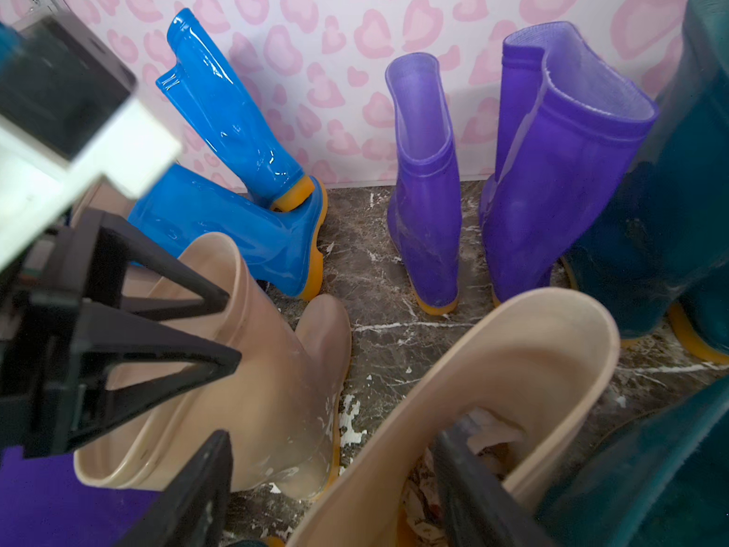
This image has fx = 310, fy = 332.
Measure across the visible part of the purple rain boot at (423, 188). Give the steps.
Actual size ≈ 28.9 cm
Opposite edges: (422, 53), (425, 312)
Apparent size = √((425 − 422)² + (312 − 53)²) = 259 px
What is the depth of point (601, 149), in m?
0.207
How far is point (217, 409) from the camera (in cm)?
19.1
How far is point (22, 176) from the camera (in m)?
0.104
